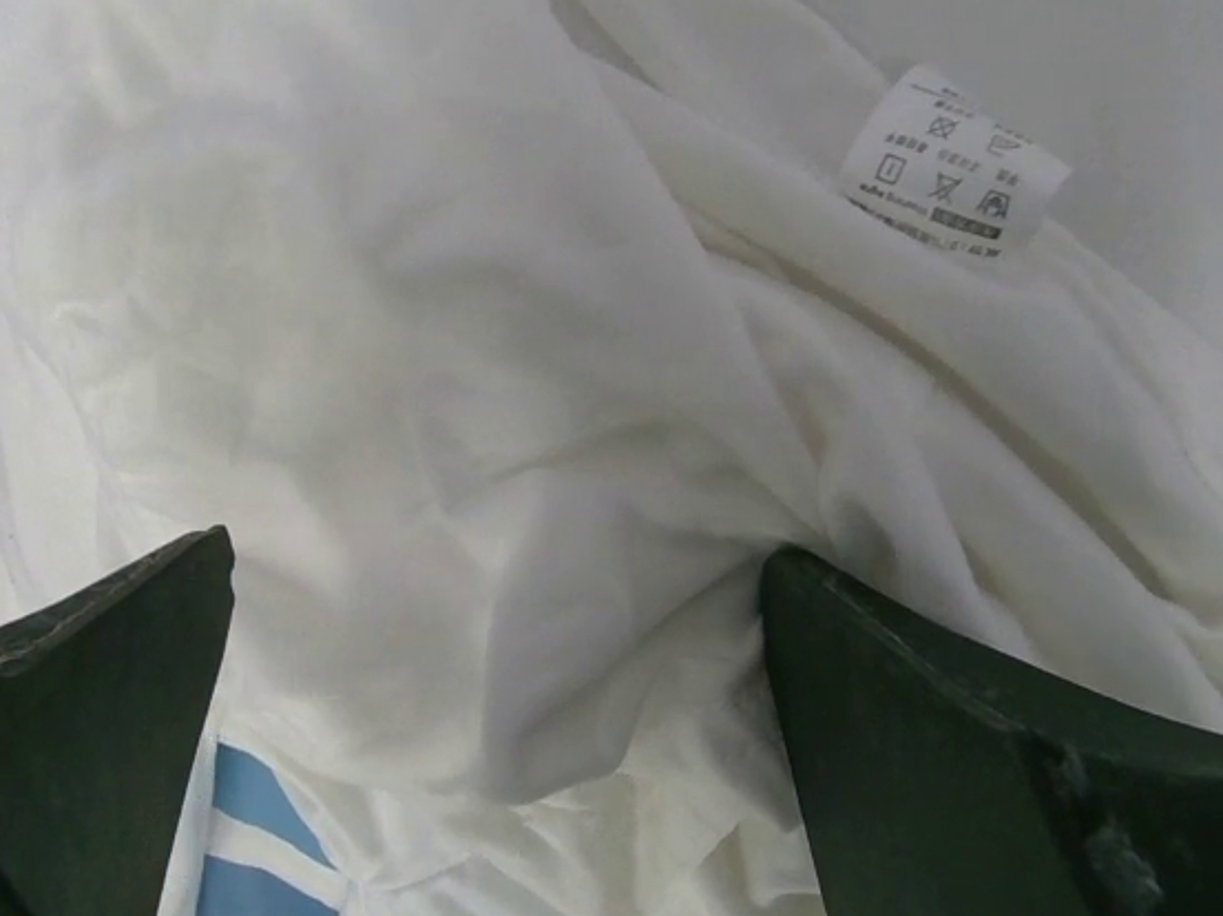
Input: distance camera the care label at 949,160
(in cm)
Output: Around 12.5 centimetres
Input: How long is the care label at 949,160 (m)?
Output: Around 0.025 metres
